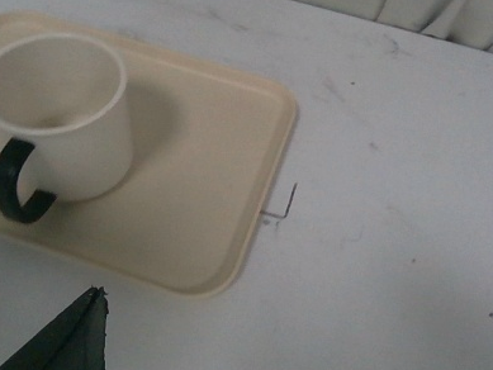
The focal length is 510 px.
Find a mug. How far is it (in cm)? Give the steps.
Position in the image: (52, 89)
Endpoints: (41, 34), (71, 200)
Size in pixels = √((71 - 41)² + (200 - 34)²) = 169 px
True size ≈ 11.3 cm
Distance from the camera = focal length × true size / size in pixels = 510 × 11.3 / 169 = 34.1 cm
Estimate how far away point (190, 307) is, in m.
0.33
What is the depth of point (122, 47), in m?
0.47
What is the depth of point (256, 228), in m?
0.38
